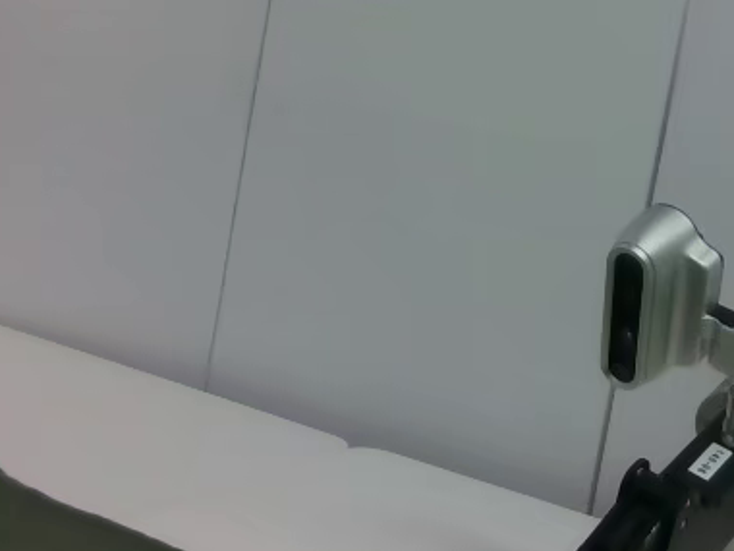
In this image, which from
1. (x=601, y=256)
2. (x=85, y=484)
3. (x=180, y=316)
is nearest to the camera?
(x=85, y=484)

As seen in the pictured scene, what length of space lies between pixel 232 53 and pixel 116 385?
318mm

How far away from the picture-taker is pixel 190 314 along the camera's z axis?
3.646ft

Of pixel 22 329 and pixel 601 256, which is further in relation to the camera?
pixel 22 329

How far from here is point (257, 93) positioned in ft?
3.52

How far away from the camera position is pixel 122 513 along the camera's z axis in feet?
2.46

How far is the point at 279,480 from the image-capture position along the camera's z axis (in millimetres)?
869

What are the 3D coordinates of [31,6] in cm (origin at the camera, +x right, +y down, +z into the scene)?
(-33.2, -26.7, 117.3)

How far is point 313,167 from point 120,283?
0.23m

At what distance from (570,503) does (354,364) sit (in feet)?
0.72

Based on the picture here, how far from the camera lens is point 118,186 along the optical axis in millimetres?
1139

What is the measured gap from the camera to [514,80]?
96.5 centimetres

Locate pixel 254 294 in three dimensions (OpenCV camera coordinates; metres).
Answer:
(-0.103, 0.018, 1.080)

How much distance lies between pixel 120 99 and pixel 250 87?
0.14 meters

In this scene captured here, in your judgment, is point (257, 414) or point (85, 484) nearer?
point (85, 484)

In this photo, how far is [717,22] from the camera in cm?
89.5

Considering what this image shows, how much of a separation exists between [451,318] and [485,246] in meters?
0.07

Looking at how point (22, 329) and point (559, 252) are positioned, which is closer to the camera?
point (559, 252)

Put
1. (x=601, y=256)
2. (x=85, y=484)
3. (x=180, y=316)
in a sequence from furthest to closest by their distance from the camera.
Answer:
(x=180, y=316)
(x=601, y=256)
(x=85, y=484)

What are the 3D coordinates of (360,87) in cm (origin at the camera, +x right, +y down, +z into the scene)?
(-0.6, -16.5, 102.7)

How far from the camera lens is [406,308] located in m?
1.01

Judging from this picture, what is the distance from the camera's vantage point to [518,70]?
0.96 meters

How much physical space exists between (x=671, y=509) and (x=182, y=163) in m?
0.69
